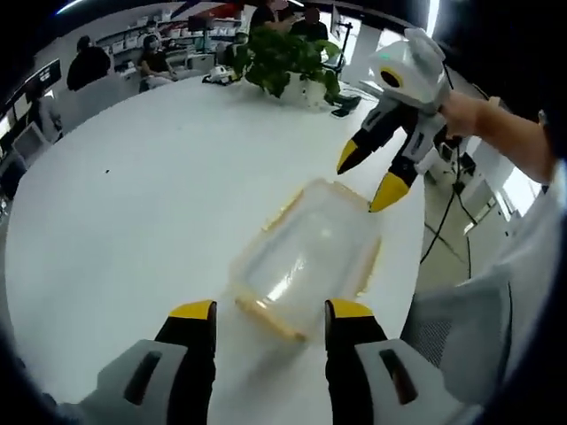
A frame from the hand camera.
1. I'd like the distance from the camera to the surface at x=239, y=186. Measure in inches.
Its depth is about 11.6 in.
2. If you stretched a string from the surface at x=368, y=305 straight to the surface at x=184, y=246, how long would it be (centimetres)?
Just about 25.3 cm.
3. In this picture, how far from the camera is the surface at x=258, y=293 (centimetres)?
Roughly 20.0 cm from the viewpoint.
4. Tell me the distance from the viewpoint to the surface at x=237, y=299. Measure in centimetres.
About 19.2 cm from the camera.
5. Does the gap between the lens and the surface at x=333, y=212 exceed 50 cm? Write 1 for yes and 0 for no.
0
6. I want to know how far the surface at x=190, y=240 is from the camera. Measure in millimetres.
223 mm.
